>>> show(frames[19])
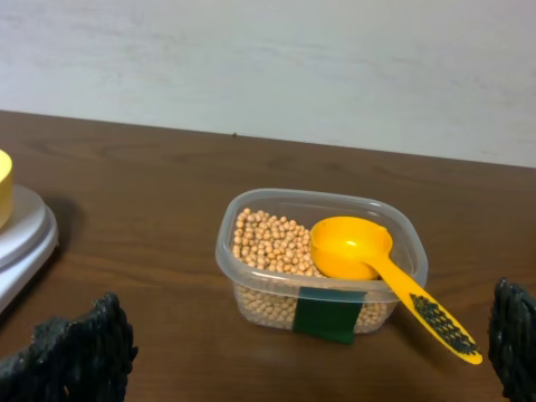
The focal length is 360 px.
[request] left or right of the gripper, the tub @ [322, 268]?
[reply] Right
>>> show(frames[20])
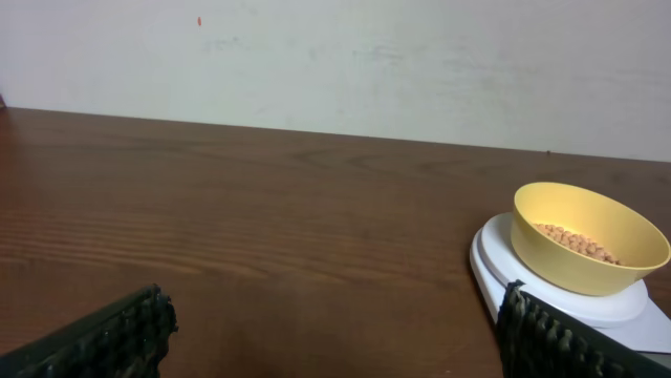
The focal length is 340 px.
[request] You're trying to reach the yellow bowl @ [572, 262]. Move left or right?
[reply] Right
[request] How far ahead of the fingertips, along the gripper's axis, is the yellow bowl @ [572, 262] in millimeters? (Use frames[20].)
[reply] 138 mm
